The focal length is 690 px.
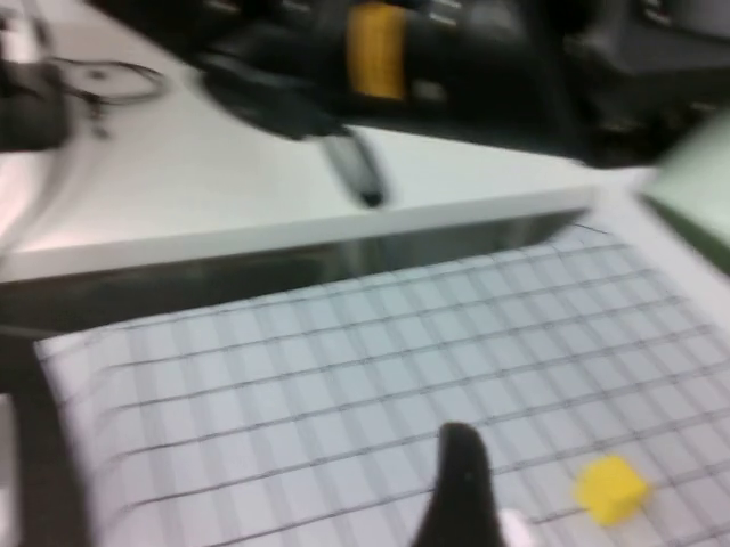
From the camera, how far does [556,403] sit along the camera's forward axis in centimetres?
59.4

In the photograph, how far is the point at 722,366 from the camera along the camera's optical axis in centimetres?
64.1

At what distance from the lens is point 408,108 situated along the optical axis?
0.270 meters

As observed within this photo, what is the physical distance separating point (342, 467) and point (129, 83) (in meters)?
0.648

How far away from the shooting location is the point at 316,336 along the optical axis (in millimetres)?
640

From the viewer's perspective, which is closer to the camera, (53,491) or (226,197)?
(53,491)

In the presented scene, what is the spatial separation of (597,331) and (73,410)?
1.555ft

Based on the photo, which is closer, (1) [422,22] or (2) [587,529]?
(1) [422,22]

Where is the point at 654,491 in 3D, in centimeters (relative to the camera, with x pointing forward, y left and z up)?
(53.4, -22.9, -16.2)

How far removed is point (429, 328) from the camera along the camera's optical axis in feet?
2.156

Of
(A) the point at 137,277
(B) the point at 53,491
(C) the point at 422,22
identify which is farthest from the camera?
(A) the point at 137,277

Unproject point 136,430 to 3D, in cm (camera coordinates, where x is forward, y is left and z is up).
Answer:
(54.6, 17.3, -11.8)

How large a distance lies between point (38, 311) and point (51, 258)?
6.5 cm

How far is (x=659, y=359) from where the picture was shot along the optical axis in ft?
2.106

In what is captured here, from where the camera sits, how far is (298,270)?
71.4cm

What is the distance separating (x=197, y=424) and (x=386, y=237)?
1.032 ft

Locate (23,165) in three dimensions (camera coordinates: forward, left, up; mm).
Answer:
(779, 373, 130)

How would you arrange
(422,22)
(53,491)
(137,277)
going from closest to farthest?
(422,22) < (53,491) < (137,277)

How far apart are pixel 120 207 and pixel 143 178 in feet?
0.192

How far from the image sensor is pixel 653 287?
72.1 cm

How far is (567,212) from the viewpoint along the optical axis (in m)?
0.842

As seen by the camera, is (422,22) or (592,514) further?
(592,514)

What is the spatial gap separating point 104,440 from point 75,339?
11.9cm
